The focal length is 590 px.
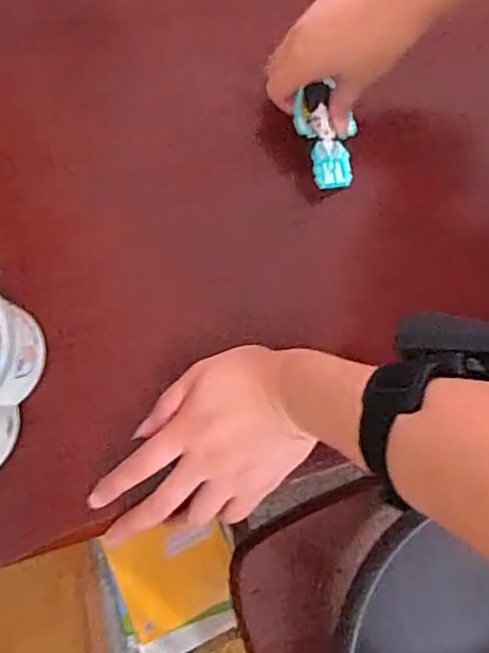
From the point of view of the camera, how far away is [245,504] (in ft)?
1.394

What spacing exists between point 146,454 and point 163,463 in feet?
0.041

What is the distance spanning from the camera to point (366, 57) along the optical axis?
377 millimetres

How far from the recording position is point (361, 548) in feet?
2.746

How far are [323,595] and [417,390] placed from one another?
0.586m

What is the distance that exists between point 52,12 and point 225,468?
55.0 cm

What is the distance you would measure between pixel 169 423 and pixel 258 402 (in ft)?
0.204

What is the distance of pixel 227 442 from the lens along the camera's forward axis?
1.354 ft

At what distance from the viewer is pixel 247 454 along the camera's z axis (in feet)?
1.361

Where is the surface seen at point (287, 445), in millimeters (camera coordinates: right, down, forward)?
(27, 74, 418)

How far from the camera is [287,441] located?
1.369ft

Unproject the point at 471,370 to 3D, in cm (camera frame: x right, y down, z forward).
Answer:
(11.7, 2.0, 32.3)

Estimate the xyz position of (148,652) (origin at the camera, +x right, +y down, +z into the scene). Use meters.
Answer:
(-0.186, 0.598, 1.252)

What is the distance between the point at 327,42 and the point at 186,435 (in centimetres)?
28.4

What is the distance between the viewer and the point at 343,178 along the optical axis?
456 millimetres

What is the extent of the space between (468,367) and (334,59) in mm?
220

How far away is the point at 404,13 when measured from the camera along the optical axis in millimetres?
357

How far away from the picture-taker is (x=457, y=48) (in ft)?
1.789
